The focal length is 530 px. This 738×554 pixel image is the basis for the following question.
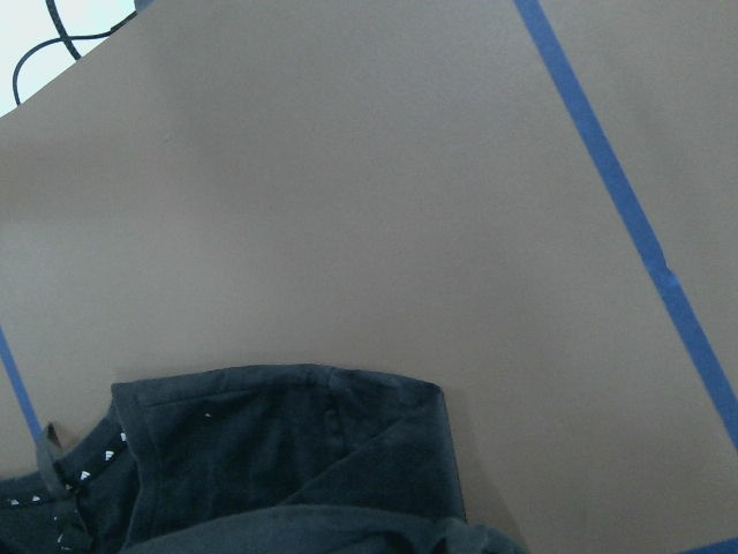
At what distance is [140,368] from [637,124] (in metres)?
0.32

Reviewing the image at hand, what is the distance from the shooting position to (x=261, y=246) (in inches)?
12.45

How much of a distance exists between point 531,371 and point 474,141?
12.3 centimetres

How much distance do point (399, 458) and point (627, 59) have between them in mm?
234

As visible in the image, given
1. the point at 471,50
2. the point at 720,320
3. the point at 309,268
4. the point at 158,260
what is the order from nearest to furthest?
1. the point at 720,320
2. the point at 471,50
3. the point at 309,268
4. the point at 158,260

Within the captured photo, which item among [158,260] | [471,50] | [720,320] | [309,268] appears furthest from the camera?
[158,260]

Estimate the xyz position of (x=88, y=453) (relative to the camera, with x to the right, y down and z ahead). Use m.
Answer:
(-0.185, 0.116, 0.349)

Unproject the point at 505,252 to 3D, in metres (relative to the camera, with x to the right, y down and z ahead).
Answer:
(0.070, -0.012, 0.276)

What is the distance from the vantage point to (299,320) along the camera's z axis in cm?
31.1

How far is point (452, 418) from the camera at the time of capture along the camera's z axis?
287 mm

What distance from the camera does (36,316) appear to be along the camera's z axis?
0.36 meters

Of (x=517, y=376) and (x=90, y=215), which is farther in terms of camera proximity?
(x=90, y=215)

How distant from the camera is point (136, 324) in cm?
34.2

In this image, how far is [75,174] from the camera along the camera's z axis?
352 millimetres

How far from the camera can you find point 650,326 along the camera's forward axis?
25.7 cm

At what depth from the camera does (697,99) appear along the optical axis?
0.816 feet

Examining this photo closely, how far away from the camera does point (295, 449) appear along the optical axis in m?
0.31

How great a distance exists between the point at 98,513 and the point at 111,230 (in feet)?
0.61

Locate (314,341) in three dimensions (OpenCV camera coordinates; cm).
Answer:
(-3.3, 3.8, 30.9)

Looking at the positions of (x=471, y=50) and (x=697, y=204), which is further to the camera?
(x=471, y=50)

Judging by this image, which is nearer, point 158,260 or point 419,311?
point 419,311

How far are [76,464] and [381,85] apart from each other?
30.9cm

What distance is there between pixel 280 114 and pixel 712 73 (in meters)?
0.22
